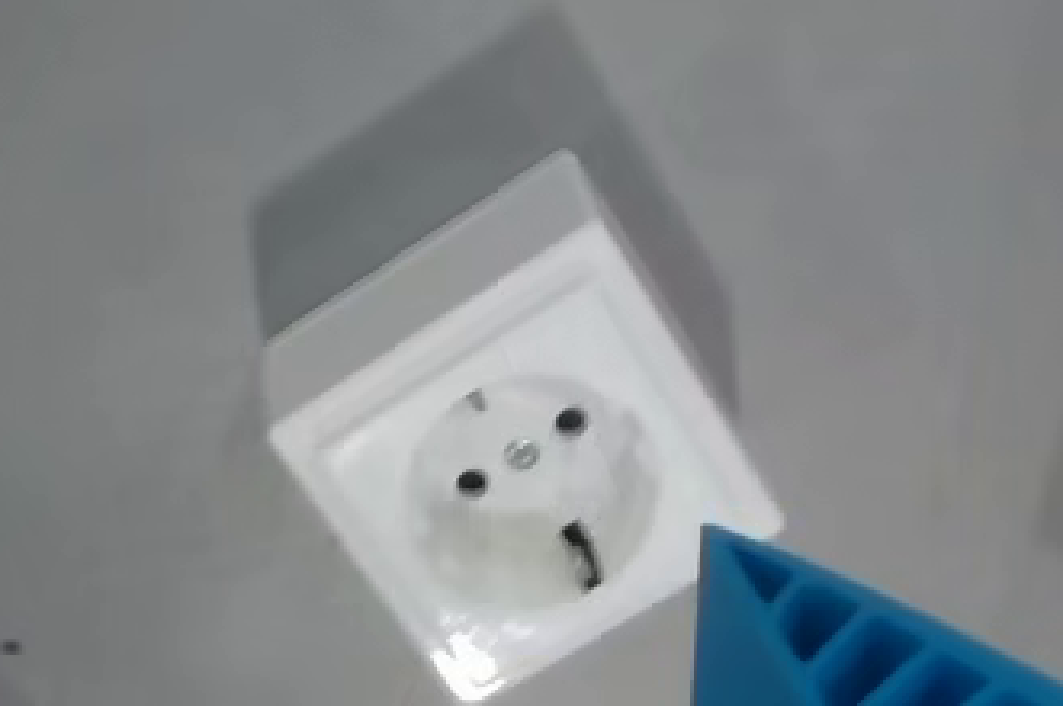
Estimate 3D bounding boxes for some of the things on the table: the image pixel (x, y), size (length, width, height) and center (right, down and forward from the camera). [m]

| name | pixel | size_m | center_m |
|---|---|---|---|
| white power socket | [502, 425] | [0.063, 0.062, 0.048] | [-0.004, 0.011, 0.332] |

